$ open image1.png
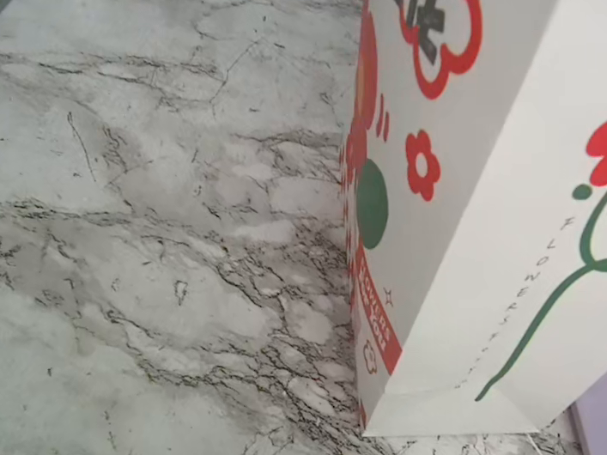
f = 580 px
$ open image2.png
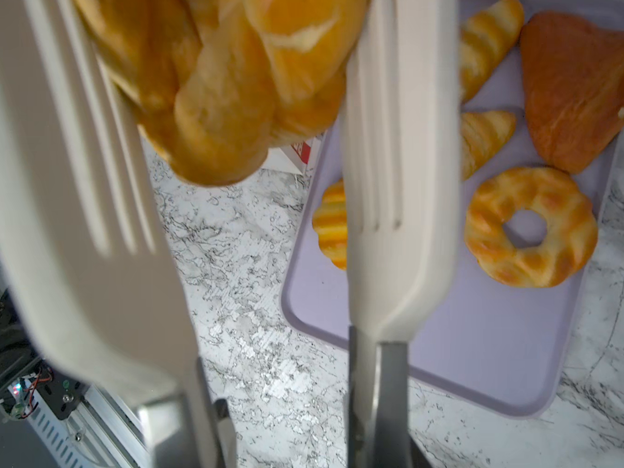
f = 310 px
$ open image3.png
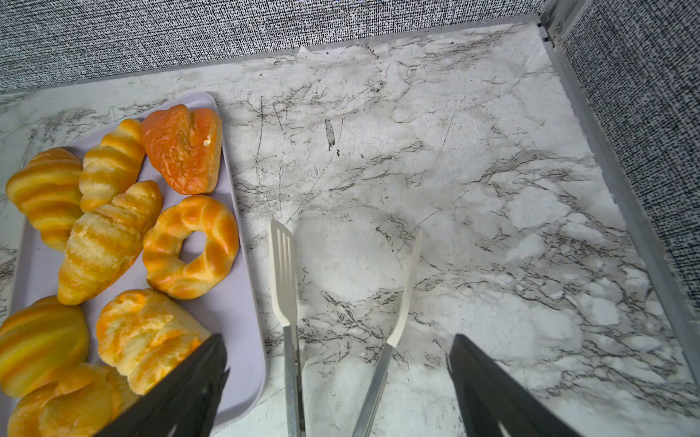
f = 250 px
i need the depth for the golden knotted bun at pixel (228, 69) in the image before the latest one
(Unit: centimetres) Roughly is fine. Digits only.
7
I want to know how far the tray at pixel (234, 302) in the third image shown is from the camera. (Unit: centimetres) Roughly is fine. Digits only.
25
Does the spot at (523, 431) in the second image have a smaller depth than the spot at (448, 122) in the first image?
No.
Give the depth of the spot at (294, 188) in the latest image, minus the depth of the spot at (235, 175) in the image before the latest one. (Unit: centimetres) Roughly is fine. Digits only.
21
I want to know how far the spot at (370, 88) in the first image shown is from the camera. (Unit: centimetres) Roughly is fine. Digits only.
25
